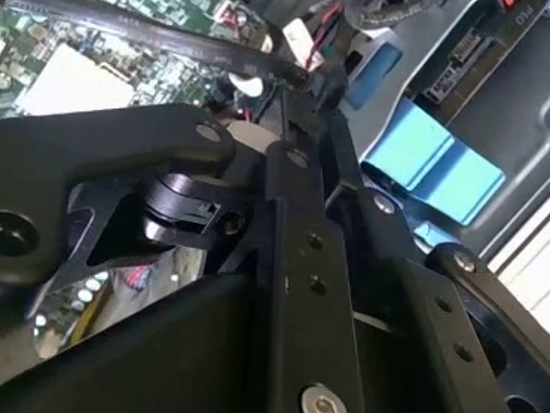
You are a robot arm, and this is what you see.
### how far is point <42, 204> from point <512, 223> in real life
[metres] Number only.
0.197

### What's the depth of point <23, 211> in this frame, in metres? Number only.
0.072

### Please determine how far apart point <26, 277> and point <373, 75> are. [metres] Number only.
0.190

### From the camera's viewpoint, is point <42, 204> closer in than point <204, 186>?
yes

